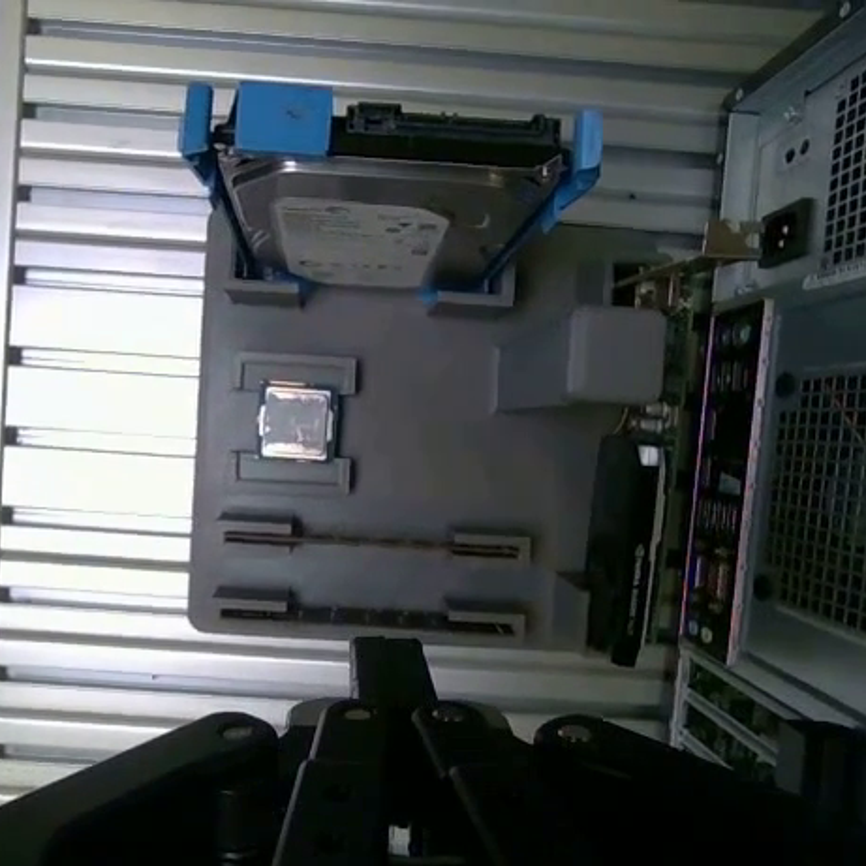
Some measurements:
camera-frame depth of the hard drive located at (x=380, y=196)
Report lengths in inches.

8.9 in

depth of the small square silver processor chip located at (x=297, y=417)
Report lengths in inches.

13.5 in

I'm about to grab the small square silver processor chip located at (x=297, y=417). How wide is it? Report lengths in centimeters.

3.5 cm

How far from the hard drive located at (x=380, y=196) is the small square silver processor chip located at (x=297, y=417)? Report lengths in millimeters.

136 mm

